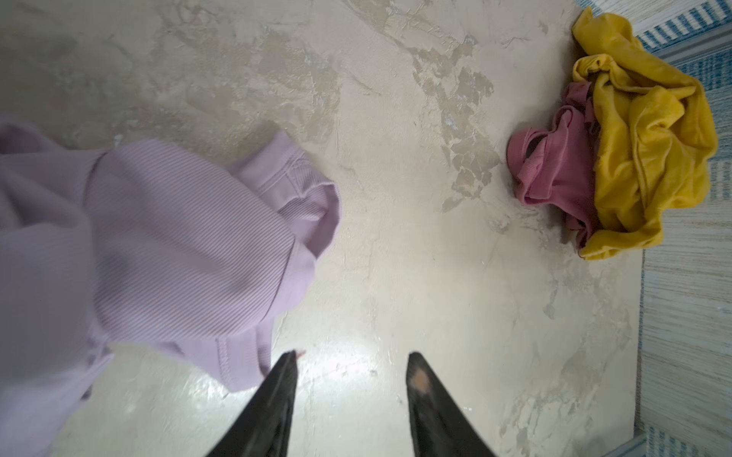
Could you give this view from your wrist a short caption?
Crumpled cloths on a worn surface

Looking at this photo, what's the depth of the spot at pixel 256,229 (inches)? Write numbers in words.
Six inches

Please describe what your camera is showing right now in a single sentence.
Two dark gripper fingertips point over a pale, mottled surface with a lilac ribbed cloth on the left and a yellow cloth and a dusky pink one bunched at the upper right.

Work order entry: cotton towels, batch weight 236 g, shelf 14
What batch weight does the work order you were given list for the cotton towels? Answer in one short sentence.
The listed batch weight is 236 g.

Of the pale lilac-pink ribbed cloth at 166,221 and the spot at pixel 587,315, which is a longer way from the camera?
The spot at pixel 587,315

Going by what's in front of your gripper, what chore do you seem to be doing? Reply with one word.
Laundry

